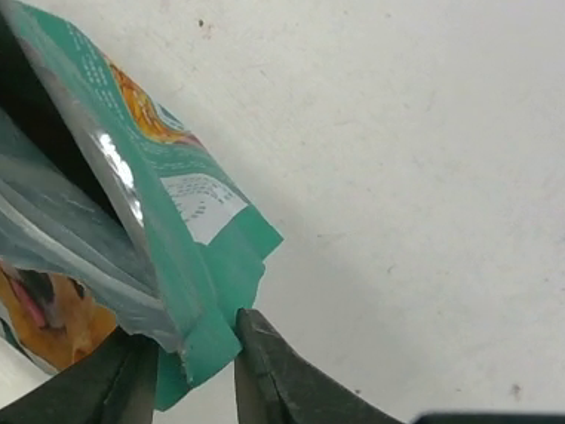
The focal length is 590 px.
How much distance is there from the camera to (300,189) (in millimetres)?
495

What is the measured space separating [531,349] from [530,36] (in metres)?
0.285

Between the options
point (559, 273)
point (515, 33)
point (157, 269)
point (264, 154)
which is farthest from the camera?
point (515, 33)

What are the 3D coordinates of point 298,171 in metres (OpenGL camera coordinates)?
(0.012, 0.034, -0.498)

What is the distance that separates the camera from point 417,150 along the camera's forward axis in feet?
1.730

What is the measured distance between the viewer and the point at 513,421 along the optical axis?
0.035 meters

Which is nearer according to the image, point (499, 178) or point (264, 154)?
point (264, 154)

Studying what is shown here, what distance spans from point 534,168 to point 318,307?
236 millimetres

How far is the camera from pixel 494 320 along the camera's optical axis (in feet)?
1.676

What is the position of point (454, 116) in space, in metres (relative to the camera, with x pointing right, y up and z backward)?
(0.150, 0.083, -0.542)

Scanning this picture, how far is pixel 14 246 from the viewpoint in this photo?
11.1 cm

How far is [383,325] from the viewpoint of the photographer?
488 millimetres

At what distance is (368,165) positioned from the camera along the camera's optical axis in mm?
514

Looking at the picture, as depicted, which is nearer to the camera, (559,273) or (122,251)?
(122,251)

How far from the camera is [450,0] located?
0.566 m

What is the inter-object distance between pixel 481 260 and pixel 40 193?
0.462 m

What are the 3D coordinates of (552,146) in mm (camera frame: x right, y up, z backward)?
(239, 58, -559)

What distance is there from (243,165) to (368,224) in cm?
11.6

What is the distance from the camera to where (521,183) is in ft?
1.784

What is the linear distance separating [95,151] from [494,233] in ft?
1.566

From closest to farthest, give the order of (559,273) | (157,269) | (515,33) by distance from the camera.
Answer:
(157,269), (559,273), (515,33)

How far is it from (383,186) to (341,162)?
0.041 m

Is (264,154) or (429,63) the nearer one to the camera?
(264,154)
